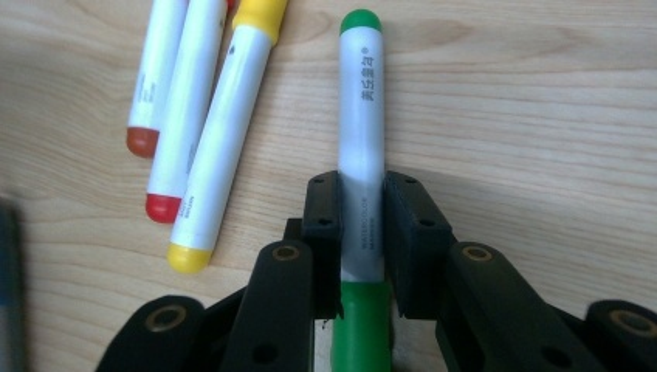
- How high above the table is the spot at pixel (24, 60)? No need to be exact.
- approx. 0mm
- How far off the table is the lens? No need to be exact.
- approx. 116mm
